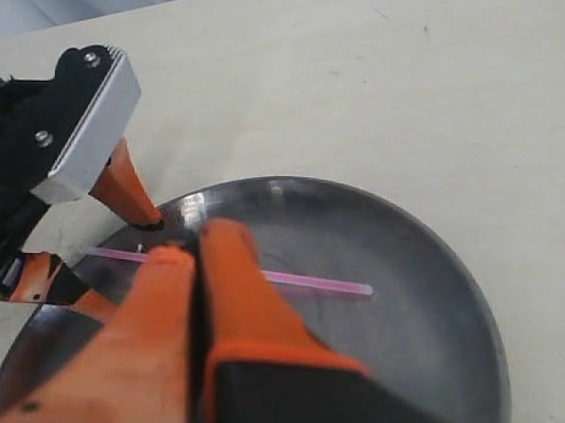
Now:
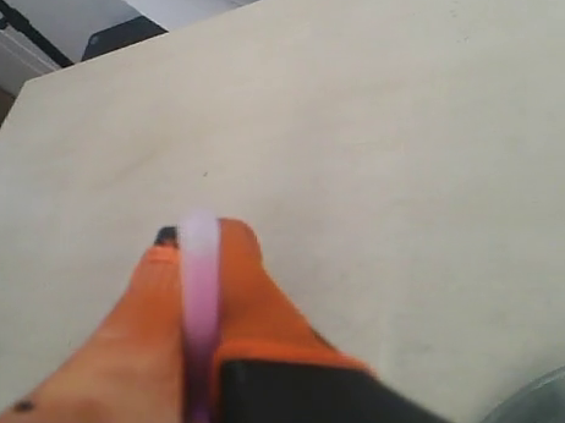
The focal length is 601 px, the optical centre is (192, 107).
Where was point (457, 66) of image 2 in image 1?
[198, 55]
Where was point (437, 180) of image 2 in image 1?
[157, 114]
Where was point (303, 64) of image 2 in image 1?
hidden
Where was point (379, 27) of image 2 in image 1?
[159, 34]
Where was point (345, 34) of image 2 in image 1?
[134, 37]
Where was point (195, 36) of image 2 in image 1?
[23, 36]
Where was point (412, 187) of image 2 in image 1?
[140, 119]
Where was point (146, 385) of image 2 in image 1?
on the gripper
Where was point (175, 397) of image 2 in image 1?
on the gripper
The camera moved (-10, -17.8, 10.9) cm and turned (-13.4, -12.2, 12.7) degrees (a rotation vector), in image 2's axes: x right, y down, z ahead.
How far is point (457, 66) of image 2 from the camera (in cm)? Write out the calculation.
Match in image 1: (198, 55)
Lens distortion: small
Without the rotation = (198, 55) rotated by (13.4, 12.2, -12.7) degrees = (302, -110)
Disparity in y = -110 - 66 = -176 px
Pixels from centre = -110 - 107 = -217 px
Depth = (focal length * move down - pixels from centre * move ahead) / disparity = (601 * (-17.8) - (-217) * 10.9) / (-176) = (-10697.8 - (-2365.3)) / (-176) = -8332.5 / (-176) = 47.3 cm
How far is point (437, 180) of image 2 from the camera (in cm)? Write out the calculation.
Match in image 1: (157, 114)
Lens distortion: small
Without the rotation = (157, 114) rotated by (13.4, 12.2, -12.7) degrees = (272, -36)
Disparity in y = -36 - 180 = -216 px
Pixels from centre = -36 - 107 = -143 px
Depth = (focal length * move down - pixels from centre * move ahead) / disparity = (601 * (-17.8) - (-143) * 10.9) / (-216) = (-10697.8 - (-1558.7)) / (-216) = -9139.1 / (-216) = 42.3 cm
